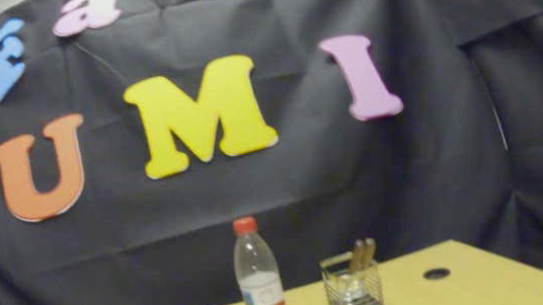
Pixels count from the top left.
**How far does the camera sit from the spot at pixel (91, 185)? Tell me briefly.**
78 cm or so.

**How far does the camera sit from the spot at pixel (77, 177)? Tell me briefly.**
78 cm or so.

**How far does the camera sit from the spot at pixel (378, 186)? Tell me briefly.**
89 cm or so.

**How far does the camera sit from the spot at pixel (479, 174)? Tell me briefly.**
86 cm or so.

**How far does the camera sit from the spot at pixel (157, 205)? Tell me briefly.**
80 cm or so.

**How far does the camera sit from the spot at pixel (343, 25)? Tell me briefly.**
95 cm or so.

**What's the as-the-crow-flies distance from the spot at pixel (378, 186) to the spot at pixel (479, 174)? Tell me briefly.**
Around 35 cm, point to point.

